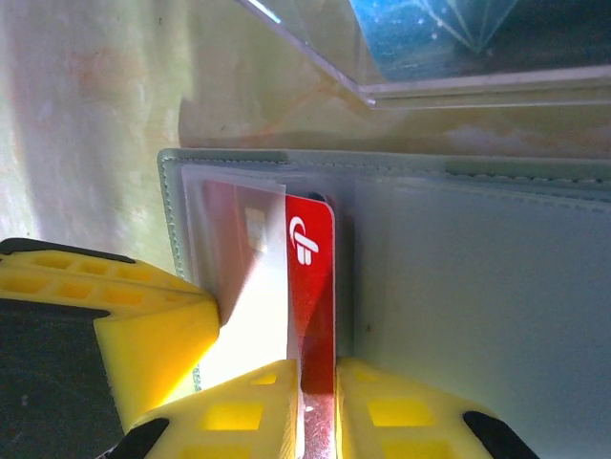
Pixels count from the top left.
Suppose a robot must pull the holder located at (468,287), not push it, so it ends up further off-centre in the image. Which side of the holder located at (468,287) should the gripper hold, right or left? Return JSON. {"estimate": "right"}
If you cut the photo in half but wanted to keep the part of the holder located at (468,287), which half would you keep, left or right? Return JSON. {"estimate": "right"}
